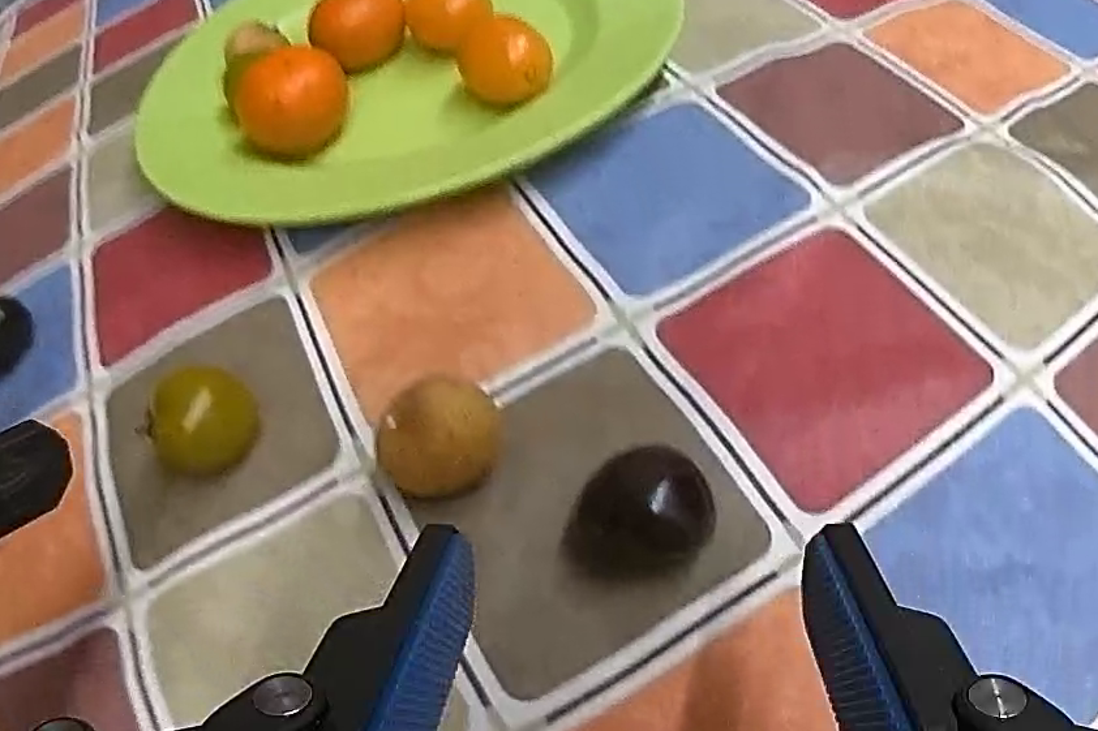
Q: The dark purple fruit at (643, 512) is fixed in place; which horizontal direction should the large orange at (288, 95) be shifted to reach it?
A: right
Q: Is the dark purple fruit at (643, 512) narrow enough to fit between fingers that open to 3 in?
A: yes
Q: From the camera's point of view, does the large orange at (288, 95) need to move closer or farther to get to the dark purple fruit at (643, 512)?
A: closer
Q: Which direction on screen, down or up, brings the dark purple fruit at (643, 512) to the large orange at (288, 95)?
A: up
